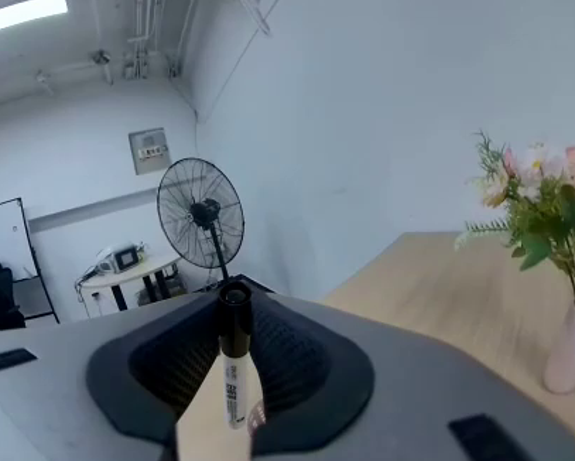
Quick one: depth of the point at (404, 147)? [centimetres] The depth is 77.4 centimetres.
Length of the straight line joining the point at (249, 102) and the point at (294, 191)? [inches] It's about 30.1 inches.
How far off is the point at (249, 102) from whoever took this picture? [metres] 1.390 metres from the camera.
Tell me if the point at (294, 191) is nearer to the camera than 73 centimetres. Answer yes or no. No
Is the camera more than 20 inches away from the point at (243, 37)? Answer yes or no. Yes
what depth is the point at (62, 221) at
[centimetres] 160.2 centimetres from the camera.
